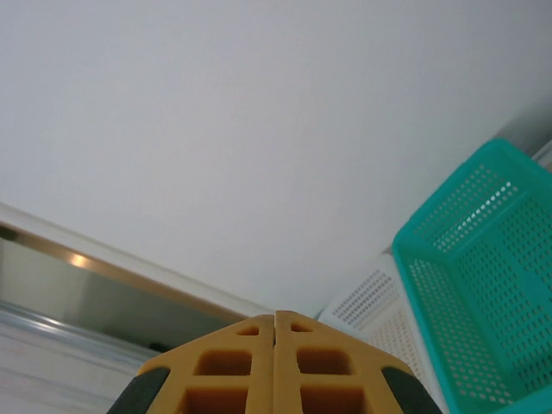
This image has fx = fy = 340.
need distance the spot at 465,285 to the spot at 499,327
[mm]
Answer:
Approx. 96 millimetres
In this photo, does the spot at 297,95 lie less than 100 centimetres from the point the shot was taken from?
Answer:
Yes
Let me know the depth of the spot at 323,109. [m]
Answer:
Approx. 0.614 metres
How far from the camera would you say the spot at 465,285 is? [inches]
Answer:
Approx. 23.1 inches
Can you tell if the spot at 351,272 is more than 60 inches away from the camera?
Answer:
No
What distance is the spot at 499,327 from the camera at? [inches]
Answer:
Approx. 19.7 inches
